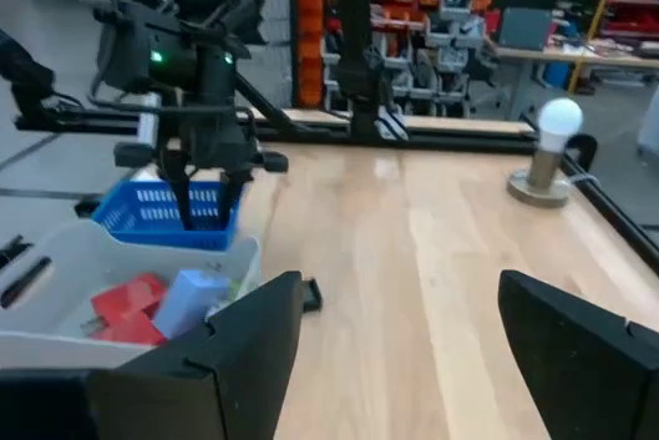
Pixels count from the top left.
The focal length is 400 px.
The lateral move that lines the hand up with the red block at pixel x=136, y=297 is 22.4 cm left.
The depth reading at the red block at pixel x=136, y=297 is 38.0 cm.
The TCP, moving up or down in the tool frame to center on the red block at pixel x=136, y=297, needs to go 14.9 cm down.
